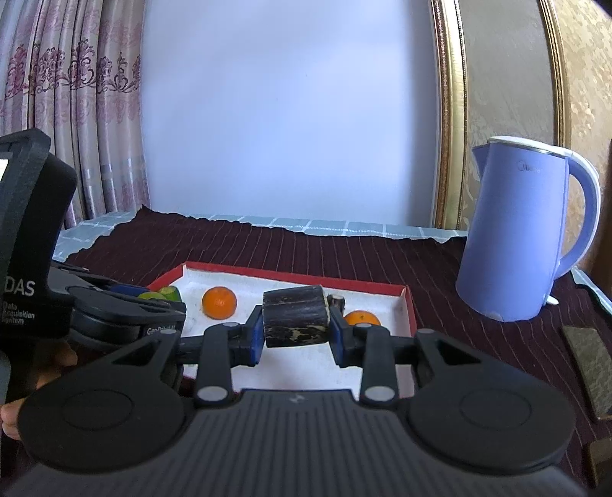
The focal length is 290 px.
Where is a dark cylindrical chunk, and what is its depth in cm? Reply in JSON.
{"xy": [296, 314], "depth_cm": 12.4}
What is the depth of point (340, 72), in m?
0.767
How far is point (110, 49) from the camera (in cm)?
83.8
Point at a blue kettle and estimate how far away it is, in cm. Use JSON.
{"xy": [513, 261], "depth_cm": 27.5}
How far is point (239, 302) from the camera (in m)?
0.362
